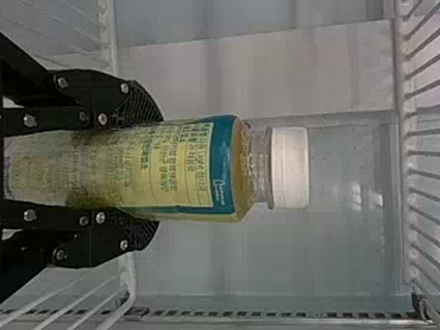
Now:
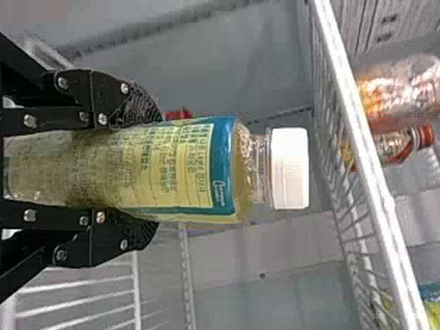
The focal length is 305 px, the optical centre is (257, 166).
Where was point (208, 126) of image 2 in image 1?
moved
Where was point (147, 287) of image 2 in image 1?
hidden
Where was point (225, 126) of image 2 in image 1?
moved
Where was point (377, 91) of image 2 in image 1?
out of view
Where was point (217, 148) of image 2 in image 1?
moved
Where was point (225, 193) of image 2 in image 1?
moved
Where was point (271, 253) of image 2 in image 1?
[267, 88]
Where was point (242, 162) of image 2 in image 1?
moved
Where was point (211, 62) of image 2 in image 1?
out of view
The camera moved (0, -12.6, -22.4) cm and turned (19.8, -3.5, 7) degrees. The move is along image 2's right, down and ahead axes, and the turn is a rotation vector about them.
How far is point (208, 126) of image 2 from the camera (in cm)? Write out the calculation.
In image 1: it moved, so can't triangulate
Depth by eye: about 14.5 cm
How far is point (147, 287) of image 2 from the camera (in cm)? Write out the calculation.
In image 1: hidden, so can't triangulate
Depth by eye: about 53.2 cm
